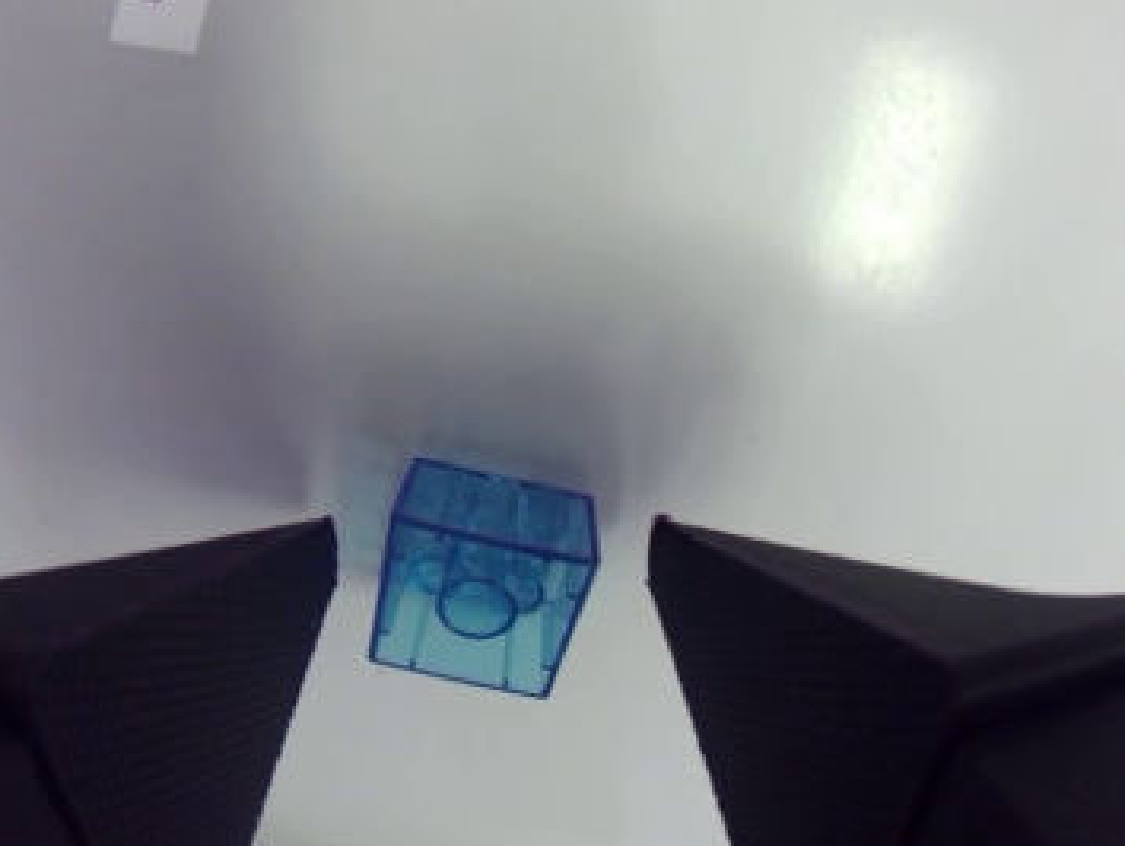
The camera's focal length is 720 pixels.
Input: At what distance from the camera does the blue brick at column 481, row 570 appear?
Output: The camera is 10.7cm from the blue brick at column 481, row 570.
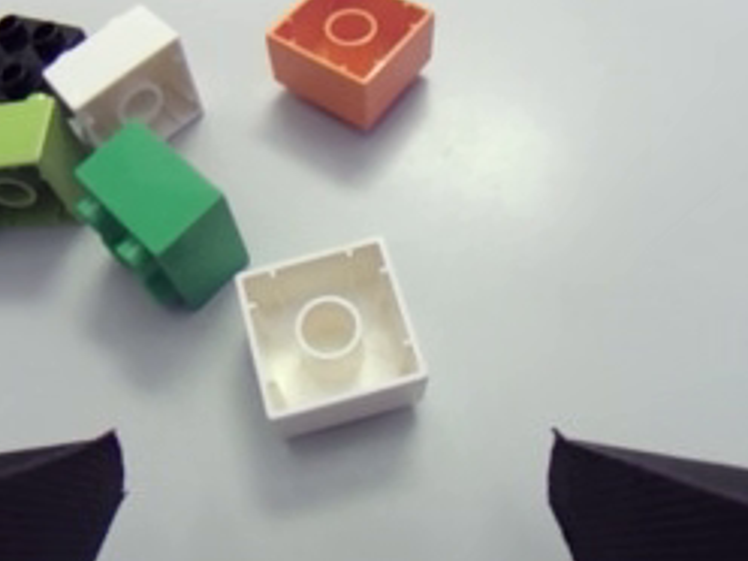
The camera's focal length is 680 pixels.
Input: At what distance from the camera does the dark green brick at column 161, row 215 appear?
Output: The camera is 13.6cm from the dark green brick at column 161, row 215.
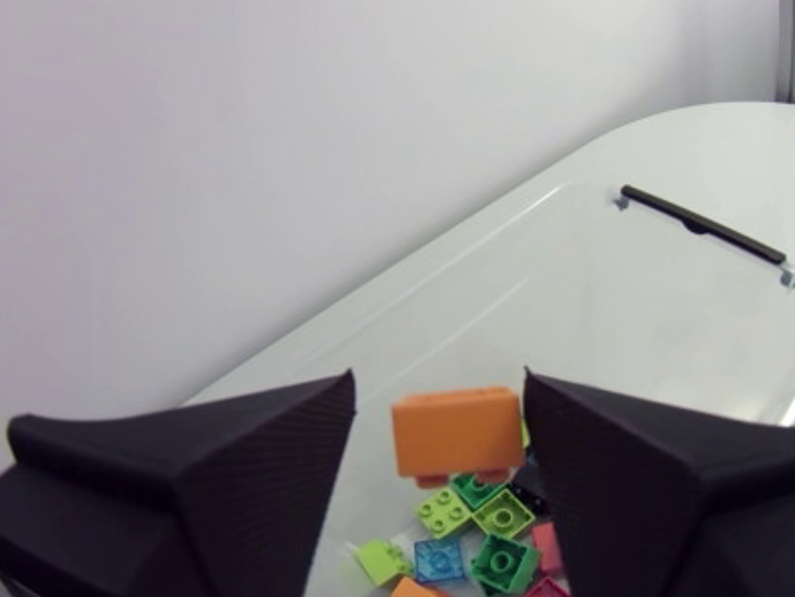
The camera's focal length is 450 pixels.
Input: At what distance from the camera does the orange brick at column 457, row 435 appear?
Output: The camera is 9.9cm from the orange brick at column 457, row 435.
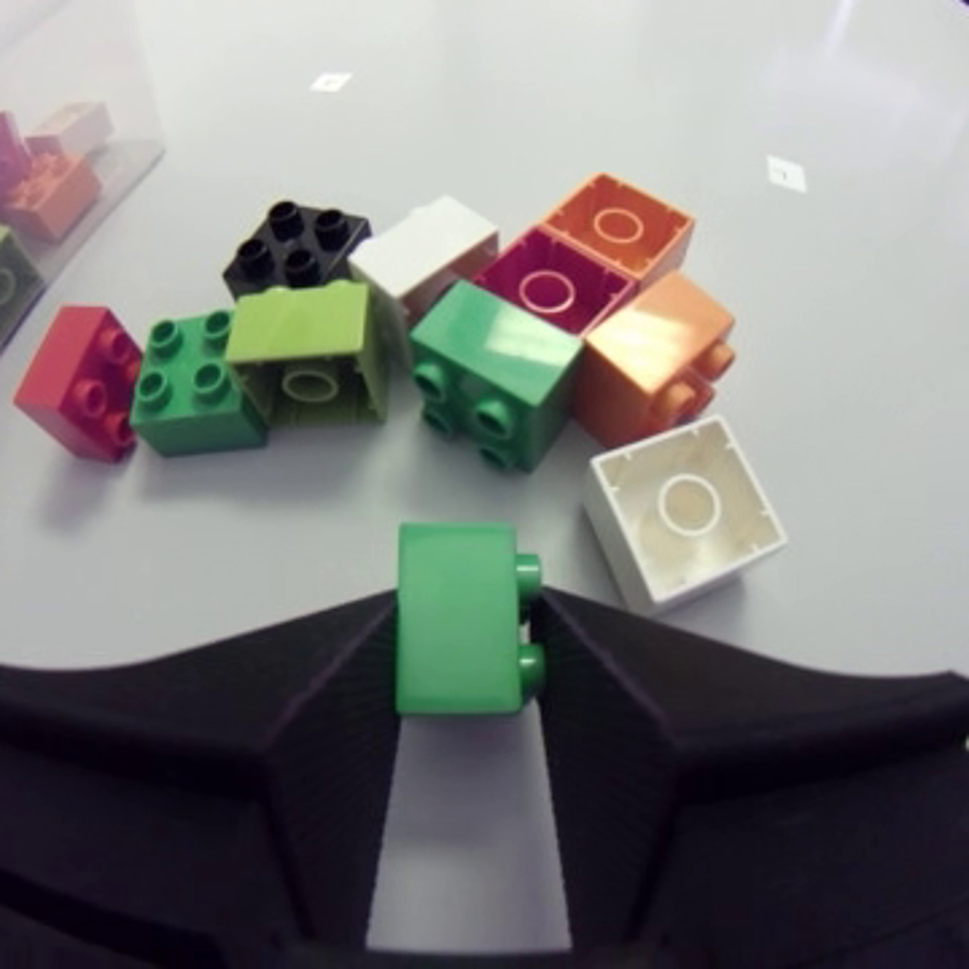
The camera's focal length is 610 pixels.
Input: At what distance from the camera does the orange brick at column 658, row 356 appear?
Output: The camera is 12.0cm from the orange brick at column 658, row 356.
